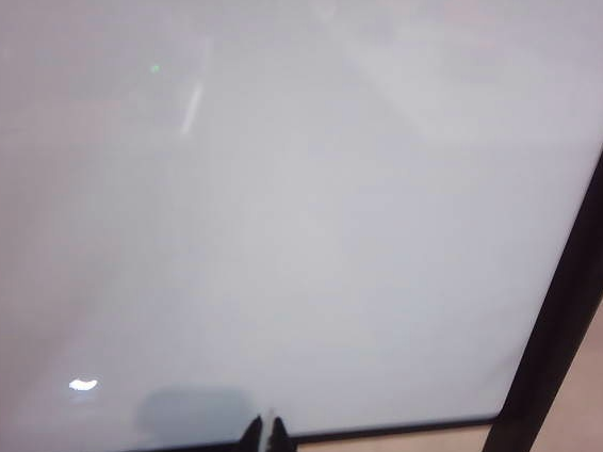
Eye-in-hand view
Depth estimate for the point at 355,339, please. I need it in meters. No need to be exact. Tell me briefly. Approximately 0.37 m.
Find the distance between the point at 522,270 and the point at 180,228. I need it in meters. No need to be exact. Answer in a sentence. The distance is about 0.25 m.
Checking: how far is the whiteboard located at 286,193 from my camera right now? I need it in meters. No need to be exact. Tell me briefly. Estimated at 0.30 m.
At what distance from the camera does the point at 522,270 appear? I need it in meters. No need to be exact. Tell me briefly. Somewhere near 0.35 m.
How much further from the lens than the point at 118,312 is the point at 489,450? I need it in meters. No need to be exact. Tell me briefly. About 0.16 m.
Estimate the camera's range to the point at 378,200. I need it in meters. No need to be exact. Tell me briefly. Close to 0.31 m.
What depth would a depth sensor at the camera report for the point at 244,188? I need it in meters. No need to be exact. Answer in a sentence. I'd estimate 0.29 m.
